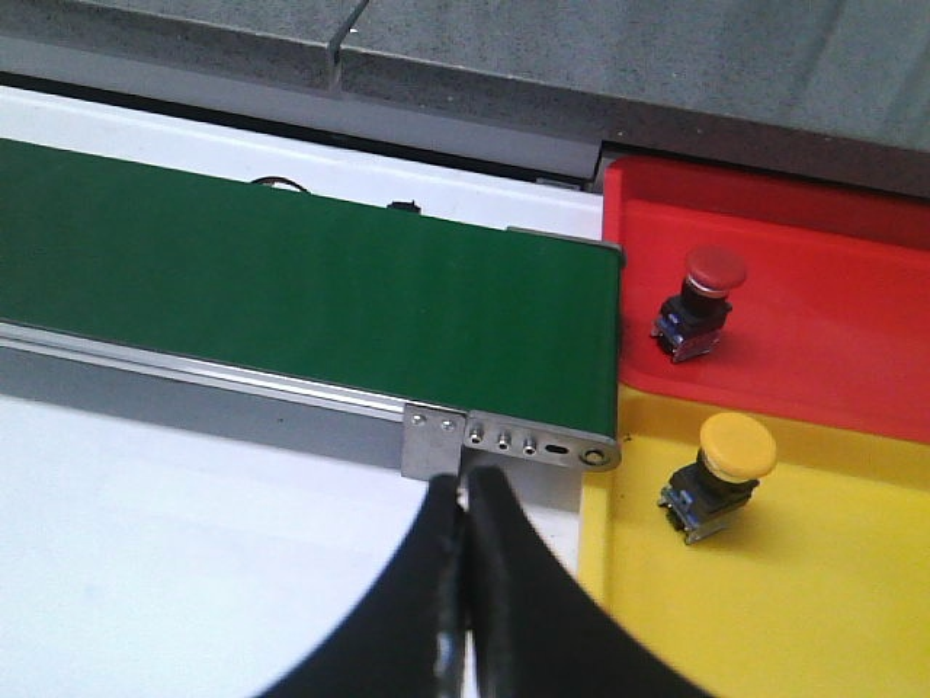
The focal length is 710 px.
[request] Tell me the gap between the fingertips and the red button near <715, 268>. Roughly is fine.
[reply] 15 inches.
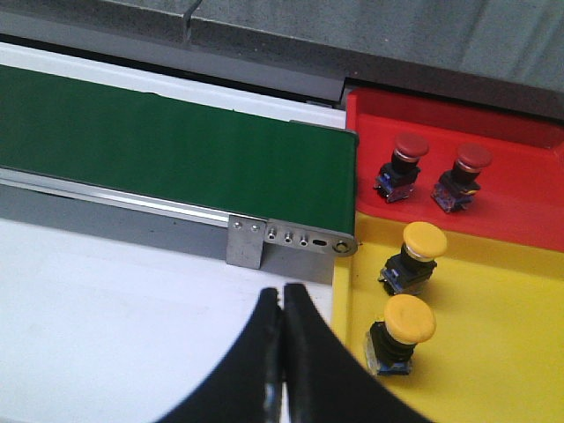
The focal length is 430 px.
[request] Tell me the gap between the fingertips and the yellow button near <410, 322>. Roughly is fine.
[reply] 9 inches.
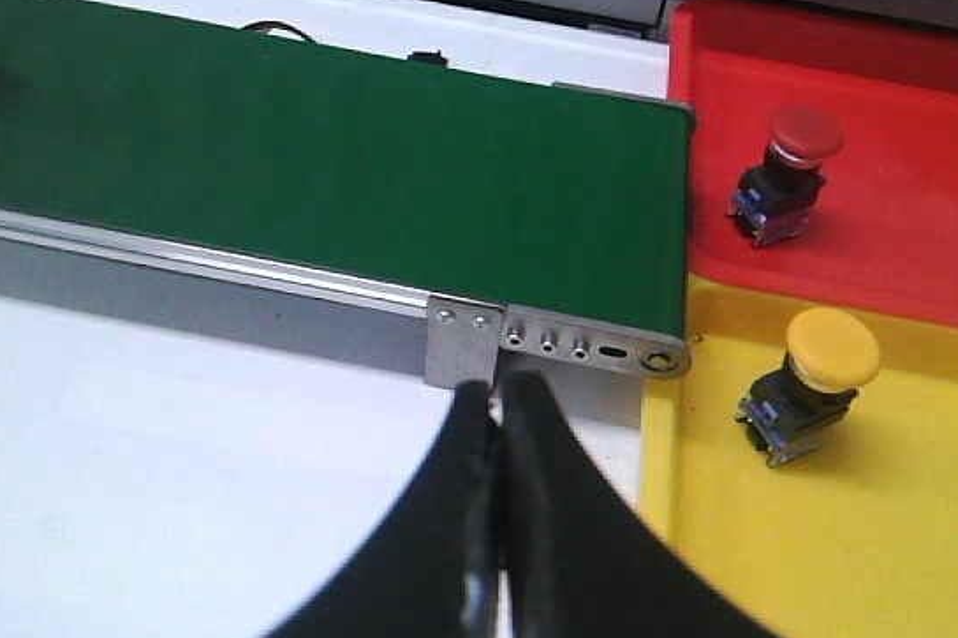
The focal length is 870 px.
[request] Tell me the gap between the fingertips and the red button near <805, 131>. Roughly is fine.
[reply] 15 inches.
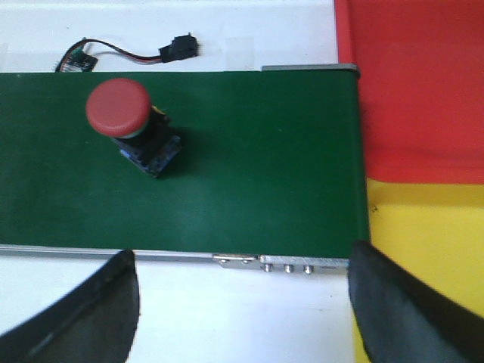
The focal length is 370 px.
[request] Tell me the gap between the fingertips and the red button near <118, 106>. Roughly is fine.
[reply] 6 inches.
